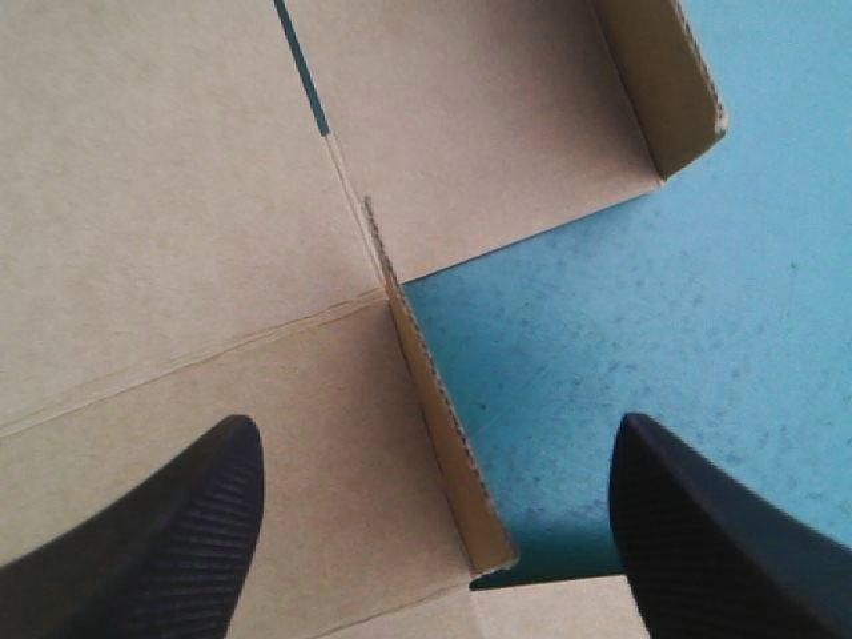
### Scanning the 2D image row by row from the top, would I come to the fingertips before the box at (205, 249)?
No.

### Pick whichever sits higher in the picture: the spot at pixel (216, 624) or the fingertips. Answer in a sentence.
In the picture, the fingertips appear higher than the spot at pixel (216, 624).

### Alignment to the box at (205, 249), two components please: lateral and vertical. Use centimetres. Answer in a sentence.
Correction is 8.2 cm left and 0.1 cm up.

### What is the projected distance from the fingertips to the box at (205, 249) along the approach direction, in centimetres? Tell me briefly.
The box at (205, 249): 12.7 cm.

